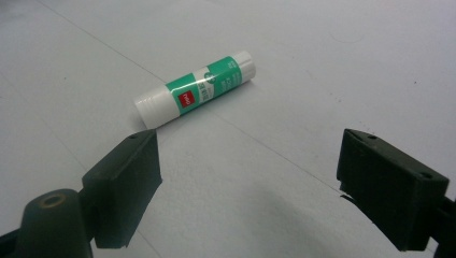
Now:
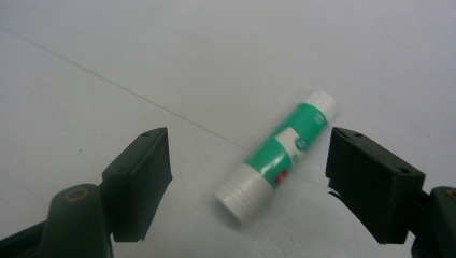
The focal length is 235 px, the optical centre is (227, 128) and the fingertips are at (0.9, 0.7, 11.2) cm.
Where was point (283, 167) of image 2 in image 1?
[188, 89]
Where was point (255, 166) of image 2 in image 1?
[168, 86]
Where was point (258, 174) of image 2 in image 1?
[168, 91]
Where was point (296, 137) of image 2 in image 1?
[206, 72]
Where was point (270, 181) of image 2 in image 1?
[176, 97]
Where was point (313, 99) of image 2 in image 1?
[235, 53]
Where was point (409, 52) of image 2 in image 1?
[346, 46]
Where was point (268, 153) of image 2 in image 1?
[181, 80]
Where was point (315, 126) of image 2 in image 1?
[228, 70]
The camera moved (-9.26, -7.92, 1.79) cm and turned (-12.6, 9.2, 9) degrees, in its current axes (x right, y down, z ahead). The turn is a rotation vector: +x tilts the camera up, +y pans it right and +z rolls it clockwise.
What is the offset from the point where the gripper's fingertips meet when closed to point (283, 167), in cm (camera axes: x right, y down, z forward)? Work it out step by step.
Same point in image 1: (188, 89)
Lens distortion: small
Without the rotation = (188, 89) rotated by (12.6, -9.2, -9) degrees = (133, 41)
Parallax in x = 133 - 283 = -150 px
Pixels from centre = 133 - 227 = -94 px
Depth = (focal length · move right - pixels from centre · move ahead) / parallax = (235 · (-9.26) - (-94) · 1.79) / (-150) = (-2176.1 - (-168.26)) / (-150) = -2007.84 / (-150) = 13.4 cm
Right of the camera = (x - centre x) · depth / focal length = (283 - 227) · 13.4 / 235 = 3.2 cm
Down from the camera = (y - centre y) · depth / focal length = (167 - 128) · 13.4 / 235 = 2.2 cm
Offset = (right, down, depth) - fingertips = (3.2, 2.2, 13.4) - (0.9, 0.7, 11.2) = (2.3, 1.5, 2.2) cm
Between the fingers? no
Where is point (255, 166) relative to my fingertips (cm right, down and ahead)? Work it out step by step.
Same point in image 1: (168, 86)
Lens distortion: small
Without the rotation = (168, 86) rotated by (12.6, -9.2, -9) degrees = (109, 40)
Parallax in x = 109 - 255 = -146 px
Pixels from centre = 109 - 227 = -118 px
Depth = (focal length · move right - pixels from centre · move ahead) / parallax = (235 · (-9.26) - (-118) · 1.79) / (-146) = (-2176.1 - (-211.22)) / (-146) = -1964.88 / (-146) = 13.5 cm
Right of the camera = (x - centre x) · depth / focal length = (255 - 227) · 13.5 / 235 = 1.6 cm
Down from the camera = (y - centre y) · depth / focal length = (166 - 128) · 13.5 / 235 = 2.2 cm
Offset = (right, down, depth) - fingertips = (1.6, 2.2, 13.5) - (0.9, 0.7, 11.2) = (0.7, 1.5, 2.3) cm
Between the fingers? no
